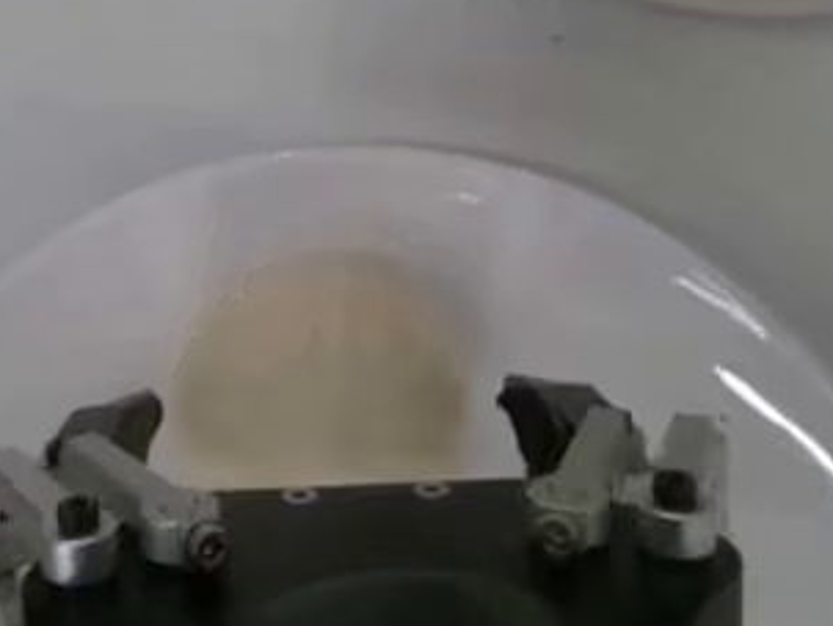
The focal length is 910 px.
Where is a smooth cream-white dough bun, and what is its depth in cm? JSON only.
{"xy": [318, 381], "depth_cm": 25.2}
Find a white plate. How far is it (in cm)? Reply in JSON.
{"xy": [594, 304], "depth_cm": 25.5}
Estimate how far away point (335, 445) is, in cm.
25.1
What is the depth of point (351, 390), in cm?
25.2
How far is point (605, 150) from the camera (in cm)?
27.7
